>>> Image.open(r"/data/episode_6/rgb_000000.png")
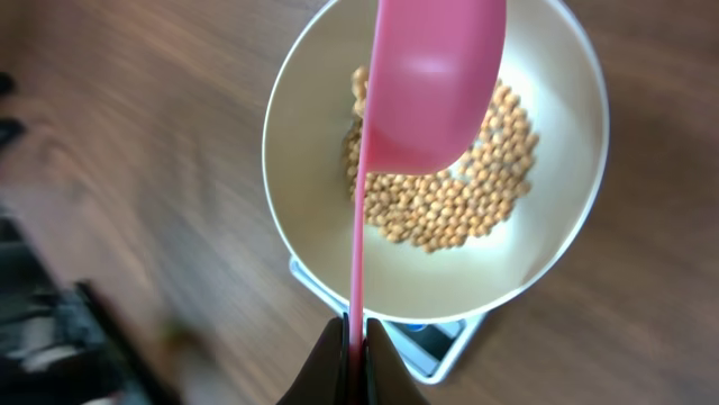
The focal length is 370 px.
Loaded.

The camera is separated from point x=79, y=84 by 54 cm.
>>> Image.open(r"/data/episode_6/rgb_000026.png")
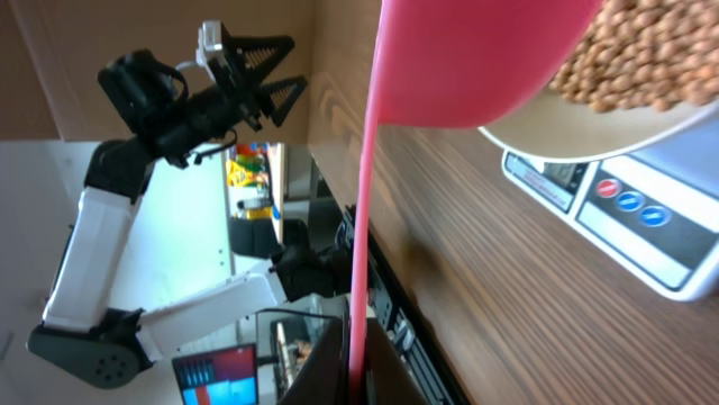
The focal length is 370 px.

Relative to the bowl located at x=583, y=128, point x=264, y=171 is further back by 237 cm.
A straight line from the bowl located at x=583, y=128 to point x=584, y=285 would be 13 cm long.
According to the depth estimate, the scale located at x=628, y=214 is 20 cm from the camera.
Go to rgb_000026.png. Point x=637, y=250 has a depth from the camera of 20 cm.
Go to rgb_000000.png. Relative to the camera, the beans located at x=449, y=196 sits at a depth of 21 cm.
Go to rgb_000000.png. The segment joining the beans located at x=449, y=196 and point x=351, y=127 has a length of 8 cm.
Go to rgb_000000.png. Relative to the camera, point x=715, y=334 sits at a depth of 19 cm.
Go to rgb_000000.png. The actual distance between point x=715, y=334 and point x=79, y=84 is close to 74 cm.
